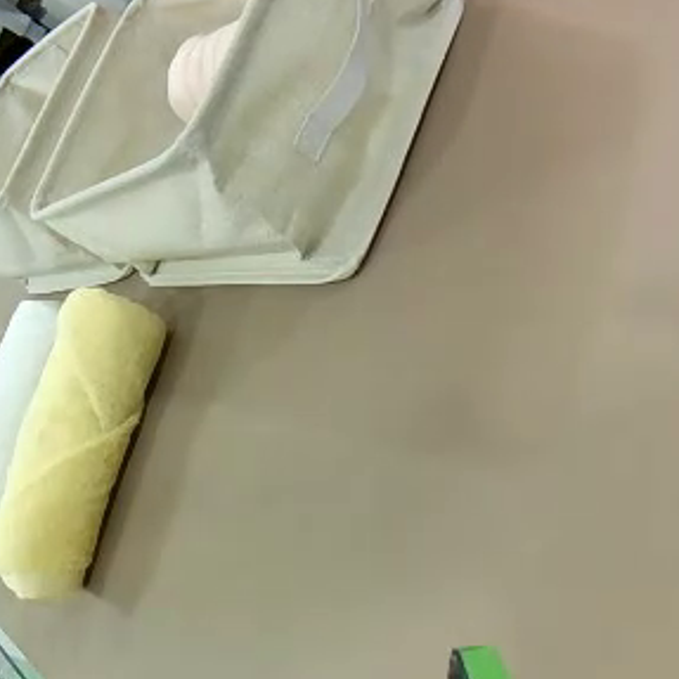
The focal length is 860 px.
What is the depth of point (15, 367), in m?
0.703
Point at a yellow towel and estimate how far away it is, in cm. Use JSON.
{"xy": [88, 401], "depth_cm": 59.1}
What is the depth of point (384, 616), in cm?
38.1
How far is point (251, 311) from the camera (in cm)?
55.6
